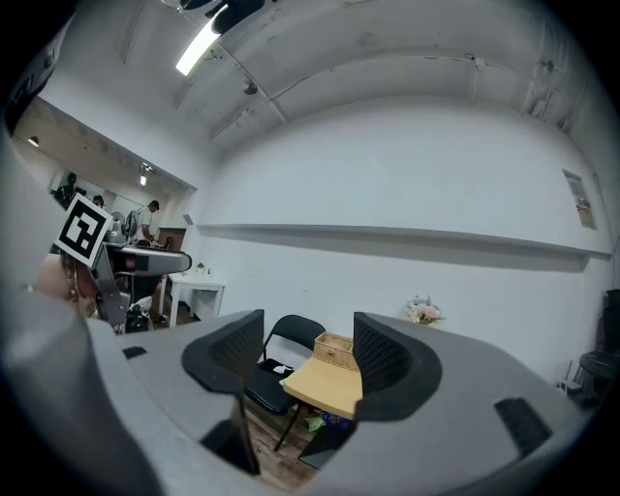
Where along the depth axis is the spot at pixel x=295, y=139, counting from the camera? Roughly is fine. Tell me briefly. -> Depth: 149 cm.
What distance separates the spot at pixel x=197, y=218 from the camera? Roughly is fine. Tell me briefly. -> Somewhere near 224 cm.
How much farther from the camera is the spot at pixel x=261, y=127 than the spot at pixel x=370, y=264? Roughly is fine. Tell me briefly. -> About 92 cm.
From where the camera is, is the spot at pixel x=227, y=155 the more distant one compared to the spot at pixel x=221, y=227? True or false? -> True.
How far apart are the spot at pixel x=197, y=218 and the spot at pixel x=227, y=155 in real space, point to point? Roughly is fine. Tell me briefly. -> It's about 139 cm.
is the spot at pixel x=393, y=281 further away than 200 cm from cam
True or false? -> False.
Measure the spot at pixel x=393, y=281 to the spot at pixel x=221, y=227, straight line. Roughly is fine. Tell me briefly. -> Looks like 211 cm.
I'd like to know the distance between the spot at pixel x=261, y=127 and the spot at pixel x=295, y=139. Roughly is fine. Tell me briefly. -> approx 94 cm
